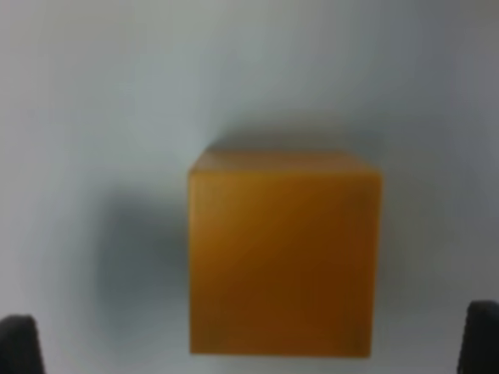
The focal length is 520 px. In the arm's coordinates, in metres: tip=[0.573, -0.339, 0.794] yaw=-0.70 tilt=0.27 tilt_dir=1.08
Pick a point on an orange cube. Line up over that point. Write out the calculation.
Orange cube: pixel (283, 254)
Where the gripper would land: (239, 332)
Offset right in the picture ≈ 0.008 m
Offset up in the picture ≈ 0.021 m
Picture right, in the arm's axes = (cos(yaw), sin(yaw)) = (cos(-0.70), sin(-0.70)) = (0.765, -0.644)
Picture up, in the arm's axes = (-sin(yaw), cos(yaw)) = (0.644, 0.765)
Move = offset right × picture right + offset up × picture up = 0.008 × (0.765, -0.644) + 0.021 × (0.644, 0.765) = (0.020, 0.011) m
Target = tip + move = (0.573, -0.339) + (0.020, 0.011) = (0.593, -0.328) m
Distance to move = √(0.020² + 0.011²) = 0.023 m
Lined up to begin with (within 0.02 m)? 0.023 ≥ 0.02, so no
